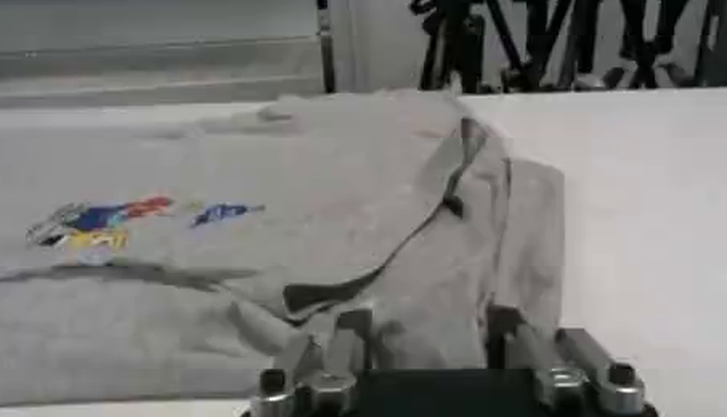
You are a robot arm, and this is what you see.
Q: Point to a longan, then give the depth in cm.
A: I can't find the longan in this picture.
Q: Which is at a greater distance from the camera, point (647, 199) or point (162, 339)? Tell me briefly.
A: That's point (647, 199).
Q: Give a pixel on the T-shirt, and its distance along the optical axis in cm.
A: (219, 260), 26.4 cm
